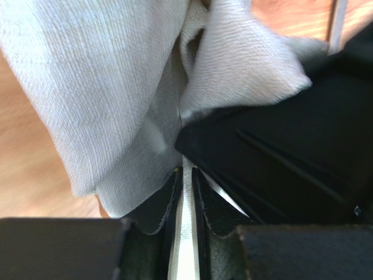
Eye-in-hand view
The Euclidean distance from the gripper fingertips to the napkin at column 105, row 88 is 7.5 cm.
